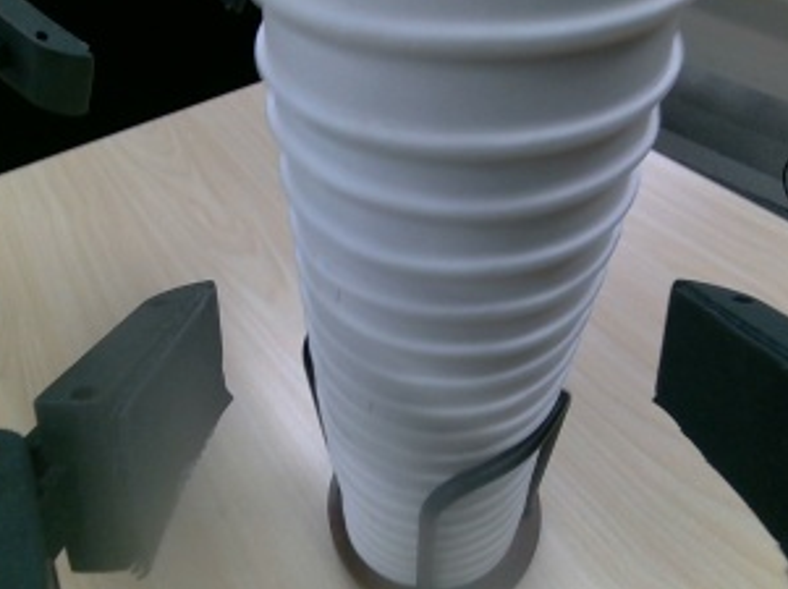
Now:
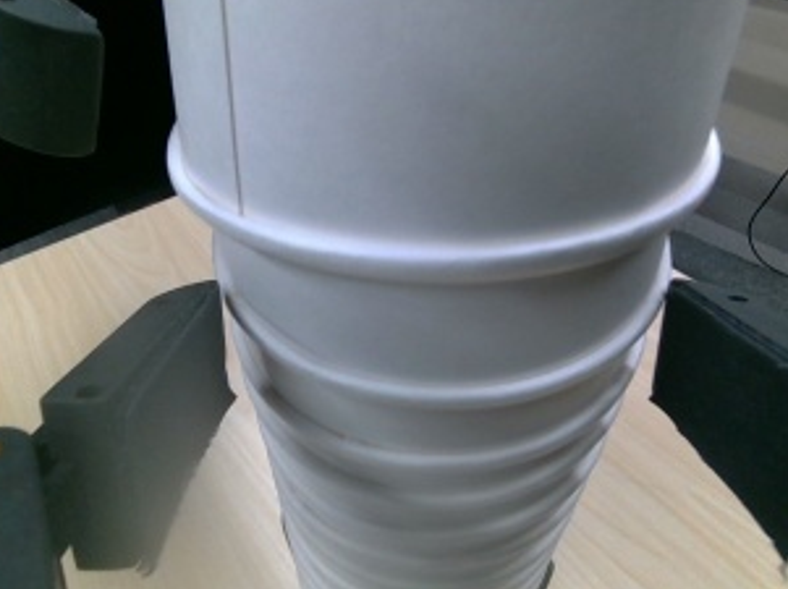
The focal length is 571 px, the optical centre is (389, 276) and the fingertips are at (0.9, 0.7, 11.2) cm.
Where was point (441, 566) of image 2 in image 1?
[468, 289]
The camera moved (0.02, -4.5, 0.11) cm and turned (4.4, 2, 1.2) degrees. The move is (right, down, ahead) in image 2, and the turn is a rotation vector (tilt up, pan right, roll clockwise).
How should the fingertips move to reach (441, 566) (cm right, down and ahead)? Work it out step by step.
In image 1: (468, 289)
Lens distortion: small
Corrected for the turn = (468, 289) rotated by (-4.4, -2, -1.2) degrees = (449, 331)
Parallax in y = 331 − 566 = -235 px
Pixels from centre = 331 − 276 = 55 px
Depth = (focal length × move down − pixels from centre × move ahead) ÷ parallax = (571 × (-4.5) − 55 × 0.11) ÷ (-235) = (-2569.5 − 6.05) ÷ (-235) = -2575.55 ÷ (-235) = 11.0 cm
Right of the camera = (x − centre x) × depth ÷ focal length = (441 − 389) × 11.0 ÷ 571 = 1.0 cm
Down from the camera = (y − centre y) × depth ÷ focal length = (566 − 276) × 11.0 ÷ 571 = 5.6 cm
Offset = (right, down, depth) − fingertips = (1.0, 5.6, 11.0) − (0.9, 0.7, 11.2) = (0.1, 4.9, -0.2) cm
Would closing now pinch that exact spot? no
